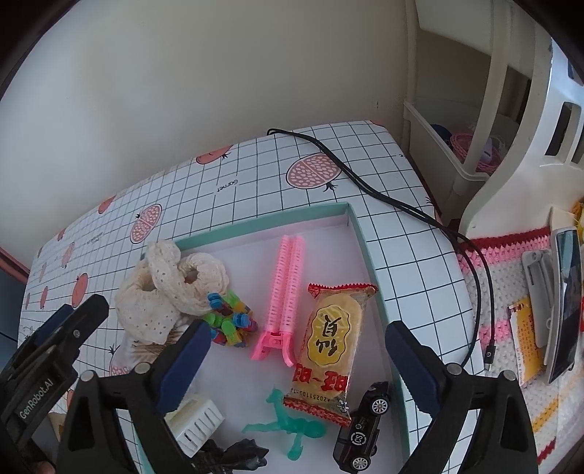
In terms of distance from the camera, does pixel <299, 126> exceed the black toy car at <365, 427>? yes
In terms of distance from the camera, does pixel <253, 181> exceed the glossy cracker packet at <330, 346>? yes
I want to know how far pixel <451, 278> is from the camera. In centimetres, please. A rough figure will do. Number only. 17
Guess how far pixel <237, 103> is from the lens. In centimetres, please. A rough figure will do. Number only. 32
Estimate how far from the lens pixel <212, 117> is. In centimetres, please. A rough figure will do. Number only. 34
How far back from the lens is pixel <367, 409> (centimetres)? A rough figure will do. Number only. 11
